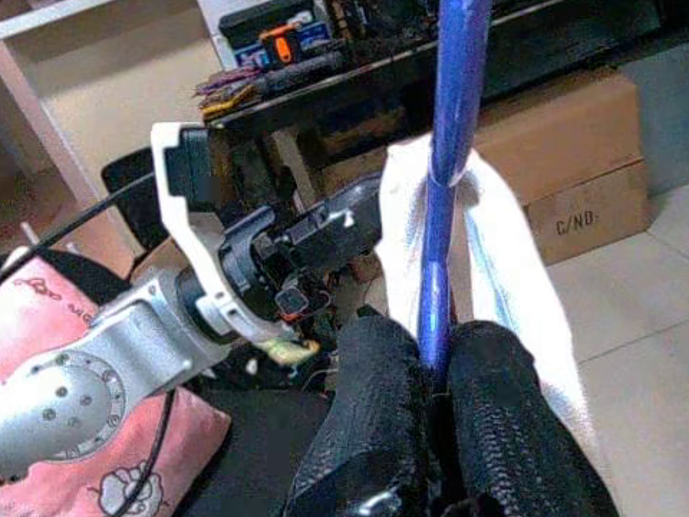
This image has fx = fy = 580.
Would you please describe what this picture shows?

A blue-purple rod with white fabric hanging by it is seen from a gripper's camera, with a silver and black robot arm, a pink cushion, cardboard boxes and a cluttered dark table around it.

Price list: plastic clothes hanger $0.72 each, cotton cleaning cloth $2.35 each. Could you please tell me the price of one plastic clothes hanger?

One plastic clothes hanger costs $0.72.

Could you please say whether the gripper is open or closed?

The gripper is closed on a blue-purple rod.

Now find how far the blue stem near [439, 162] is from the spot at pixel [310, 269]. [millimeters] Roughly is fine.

233 mm

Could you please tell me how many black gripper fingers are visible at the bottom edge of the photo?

Two fingers

